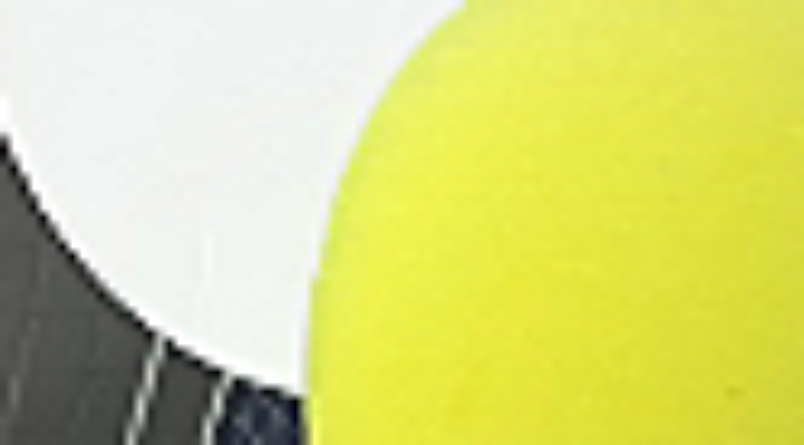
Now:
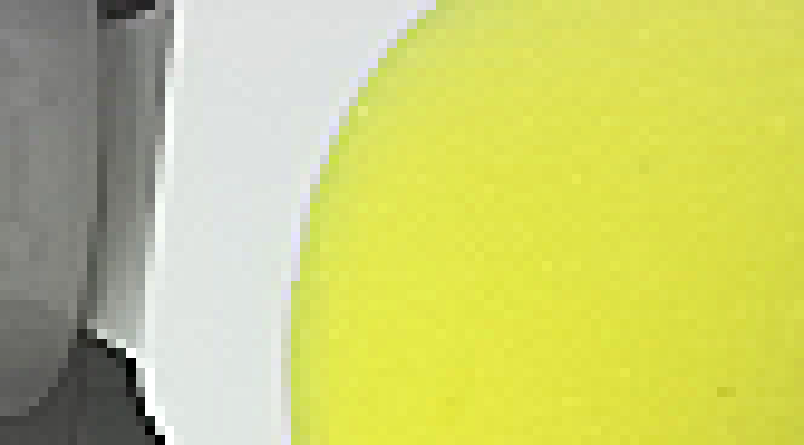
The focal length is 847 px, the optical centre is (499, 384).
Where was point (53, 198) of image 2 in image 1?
out of view
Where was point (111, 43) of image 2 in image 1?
out of view
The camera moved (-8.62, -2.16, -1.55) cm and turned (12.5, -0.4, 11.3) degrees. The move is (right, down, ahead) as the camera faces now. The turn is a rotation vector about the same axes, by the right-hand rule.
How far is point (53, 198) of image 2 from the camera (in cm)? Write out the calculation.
Same point in image 1: out of view, so can't triangulate
Estimated depth ≈ 56.7 cm
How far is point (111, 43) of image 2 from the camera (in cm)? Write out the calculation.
Same point in image 1: out of view, so can't triangulate
Estimated depth ≈ 58.2 cm
